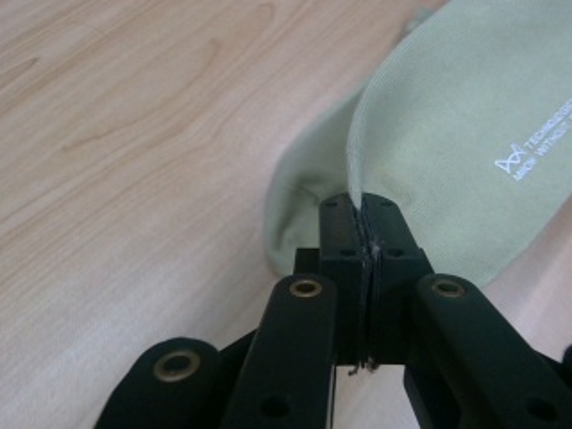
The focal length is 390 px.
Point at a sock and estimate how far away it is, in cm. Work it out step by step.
Location: (487, 106)
Opposite edges: (397, 49), (553, 211)
Span in the image = √((553 − 397)² + (211 − 49)²) = 225 px
Physical span ≈ 6.7 cm
Depth = focal length × physical span ÷ span in the image = 390 × 6.7 ÷ 225 = 11.6 cm
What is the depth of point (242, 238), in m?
0.172
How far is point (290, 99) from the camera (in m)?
0.204
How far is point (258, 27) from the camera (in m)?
0.224
